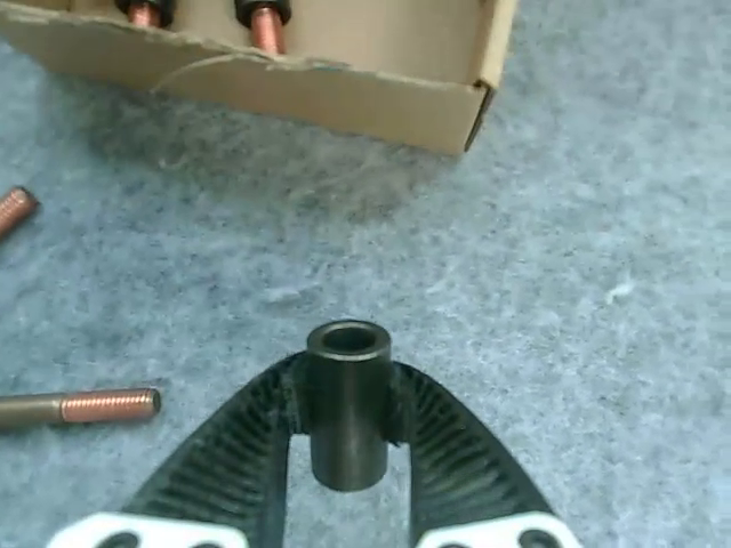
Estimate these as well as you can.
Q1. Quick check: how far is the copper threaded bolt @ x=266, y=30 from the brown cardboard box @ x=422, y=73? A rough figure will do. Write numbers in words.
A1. fifty-three millimetres

